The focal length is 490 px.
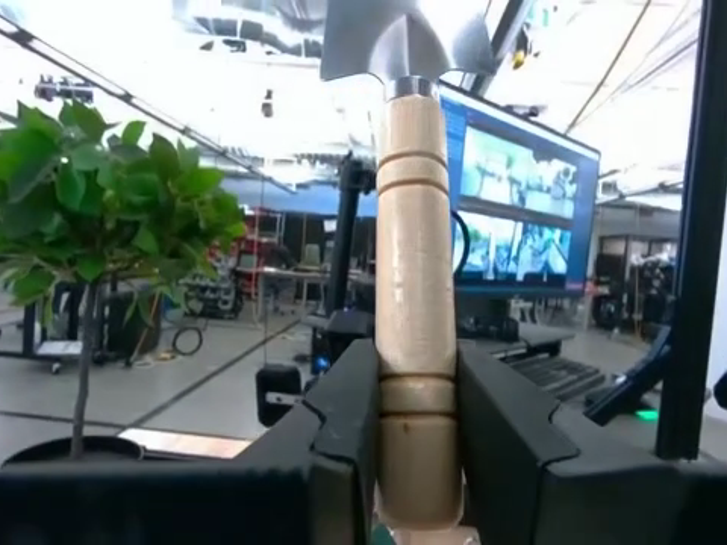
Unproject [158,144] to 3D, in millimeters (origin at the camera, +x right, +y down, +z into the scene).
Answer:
(-157, -98, 376)

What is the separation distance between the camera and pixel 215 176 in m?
0.417

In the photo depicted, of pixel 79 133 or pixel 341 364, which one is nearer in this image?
pixel 341 364

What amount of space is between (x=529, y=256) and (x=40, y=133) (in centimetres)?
91.3

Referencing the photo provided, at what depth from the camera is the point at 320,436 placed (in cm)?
6.4

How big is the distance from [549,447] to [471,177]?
0.905m

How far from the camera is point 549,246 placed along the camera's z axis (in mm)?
1102

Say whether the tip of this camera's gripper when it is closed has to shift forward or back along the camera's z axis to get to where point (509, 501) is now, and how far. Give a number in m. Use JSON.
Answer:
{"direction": "back", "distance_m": 0.041}

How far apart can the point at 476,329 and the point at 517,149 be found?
0.380 meters

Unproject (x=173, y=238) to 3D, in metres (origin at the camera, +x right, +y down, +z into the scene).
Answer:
(-0.158, -0.028, 0.409)

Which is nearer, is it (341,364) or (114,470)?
(114,470)

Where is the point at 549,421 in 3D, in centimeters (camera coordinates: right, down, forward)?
(2.6, 2.1, 6.8)

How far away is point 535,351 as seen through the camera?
40.10 inches

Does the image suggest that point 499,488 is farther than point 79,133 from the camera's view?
No

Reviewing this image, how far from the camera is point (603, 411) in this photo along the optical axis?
528 millimetres

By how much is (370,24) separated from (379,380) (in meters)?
0.105

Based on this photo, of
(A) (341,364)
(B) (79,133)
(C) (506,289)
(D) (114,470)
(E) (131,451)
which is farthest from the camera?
(C) (506,289)

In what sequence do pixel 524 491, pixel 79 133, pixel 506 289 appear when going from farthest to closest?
1. pixel 506 289
2. pixel 79 133
3. pixel 524 491

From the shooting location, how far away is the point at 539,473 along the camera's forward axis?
59mm

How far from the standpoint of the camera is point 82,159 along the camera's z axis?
35.0 cm

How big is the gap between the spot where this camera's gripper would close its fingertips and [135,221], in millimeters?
336

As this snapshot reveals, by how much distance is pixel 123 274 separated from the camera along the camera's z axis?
1.336ft

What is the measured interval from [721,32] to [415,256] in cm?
57.5

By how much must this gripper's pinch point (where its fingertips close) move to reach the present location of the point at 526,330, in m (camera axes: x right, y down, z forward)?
(0.359, 0.113, 1.002)

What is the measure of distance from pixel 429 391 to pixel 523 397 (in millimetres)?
22

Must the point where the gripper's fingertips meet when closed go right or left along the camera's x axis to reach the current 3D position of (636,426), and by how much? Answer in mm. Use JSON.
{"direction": "right", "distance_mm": 381}

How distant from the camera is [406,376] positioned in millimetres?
95
